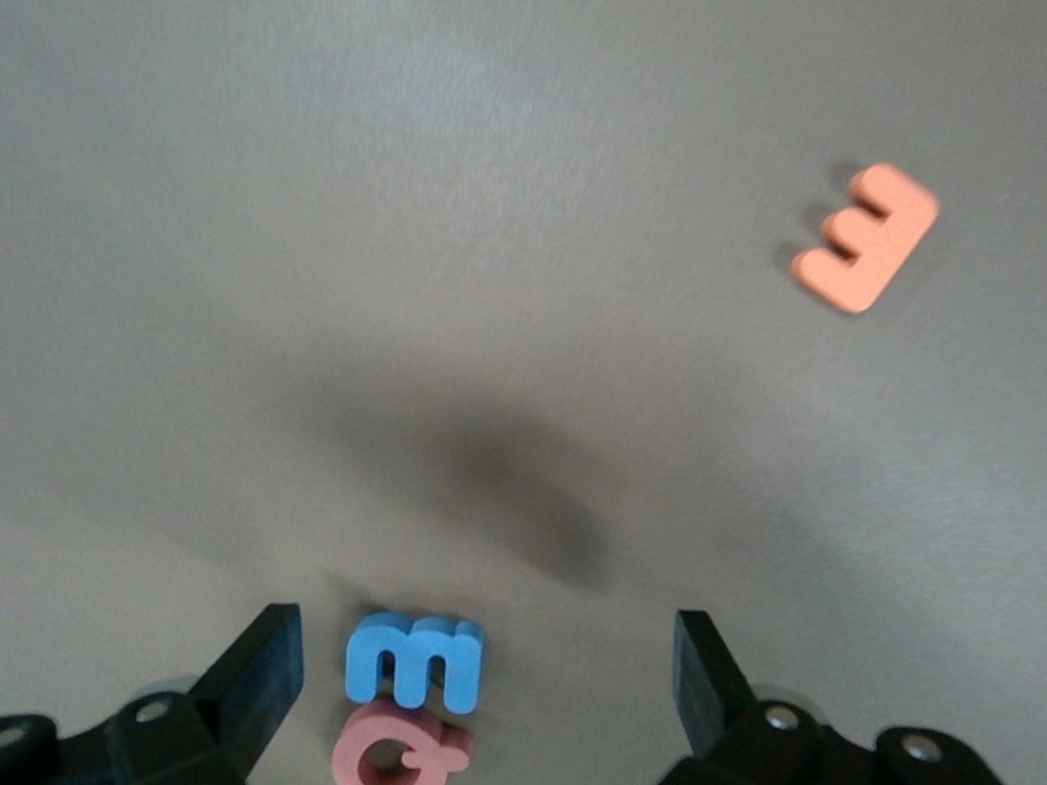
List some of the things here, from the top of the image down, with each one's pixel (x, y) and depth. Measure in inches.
- blue letter m: [413, 646]; 6.7 in
- pink letter Q: [434, 751]; 6.9 in

